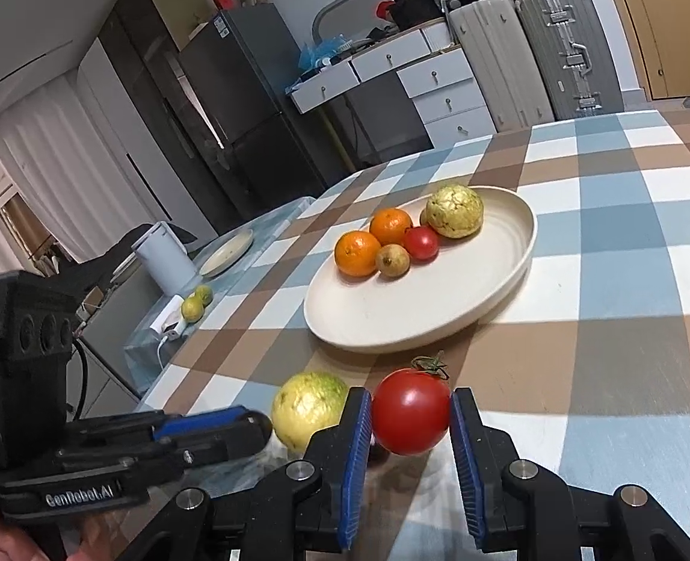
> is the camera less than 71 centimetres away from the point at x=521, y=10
no
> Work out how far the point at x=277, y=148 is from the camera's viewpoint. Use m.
2.256 metres
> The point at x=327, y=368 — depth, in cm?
27.3 centimetres
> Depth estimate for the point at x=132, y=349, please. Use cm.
103.1 centimetres
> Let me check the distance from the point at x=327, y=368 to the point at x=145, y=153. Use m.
3.525 metres
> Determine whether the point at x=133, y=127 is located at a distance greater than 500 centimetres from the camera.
no
